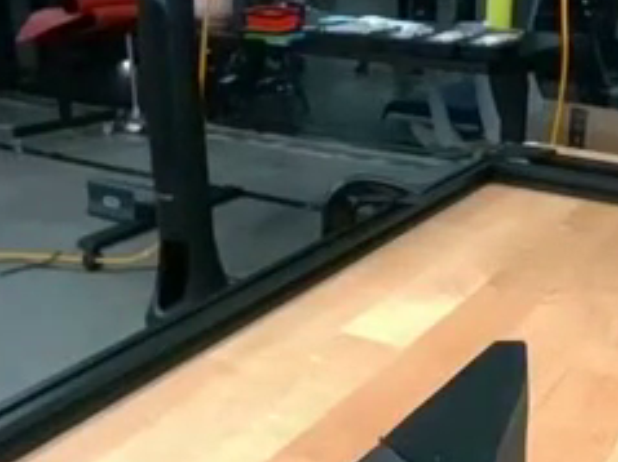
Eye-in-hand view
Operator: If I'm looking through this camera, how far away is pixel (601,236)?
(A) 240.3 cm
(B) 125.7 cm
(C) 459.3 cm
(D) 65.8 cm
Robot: (D) 65.8 cm
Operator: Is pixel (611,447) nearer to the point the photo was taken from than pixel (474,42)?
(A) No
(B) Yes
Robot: (B) Yes
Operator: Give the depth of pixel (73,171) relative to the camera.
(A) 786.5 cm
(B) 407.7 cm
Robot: (B) 407.7 cm
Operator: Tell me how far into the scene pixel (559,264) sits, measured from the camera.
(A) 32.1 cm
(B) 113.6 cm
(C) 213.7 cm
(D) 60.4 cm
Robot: (D) 60.4 cm
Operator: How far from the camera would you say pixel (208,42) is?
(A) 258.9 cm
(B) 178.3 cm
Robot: (A) 258.9 cm
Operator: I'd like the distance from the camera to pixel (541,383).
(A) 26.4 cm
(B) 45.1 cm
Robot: (B) 45.1 cm
